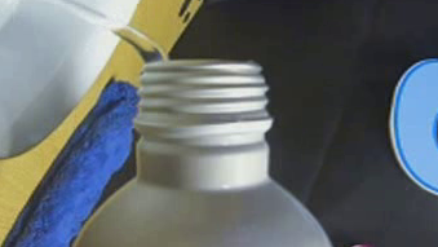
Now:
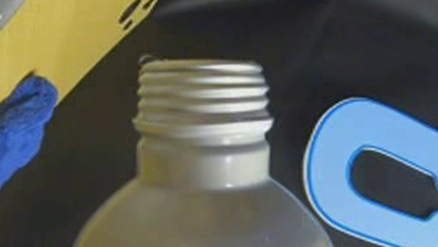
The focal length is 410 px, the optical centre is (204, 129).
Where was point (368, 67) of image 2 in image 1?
[431, 28]
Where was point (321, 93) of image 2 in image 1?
[392, 59]
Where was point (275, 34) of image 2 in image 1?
[334, 6]
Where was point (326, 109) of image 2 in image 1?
[402, 73]
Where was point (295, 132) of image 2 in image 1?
[377, 99]
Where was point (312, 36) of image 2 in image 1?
[369, 7]
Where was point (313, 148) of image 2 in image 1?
[397, 113]
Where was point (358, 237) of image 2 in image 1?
out of view
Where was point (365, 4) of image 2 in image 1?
out of view
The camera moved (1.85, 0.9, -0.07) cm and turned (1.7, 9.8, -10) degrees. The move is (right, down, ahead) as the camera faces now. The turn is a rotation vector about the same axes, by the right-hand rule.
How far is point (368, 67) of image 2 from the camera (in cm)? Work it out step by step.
Match in image 1: (431, 28)
Lens distortion: too large to triangulate
Depth ≈ 67.6 cm
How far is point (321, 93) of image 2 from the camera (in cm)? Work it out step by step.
Match in image 1: (392, 59)
Lens distortion: too large to triangulate
Depth ≈ 64.6 cm
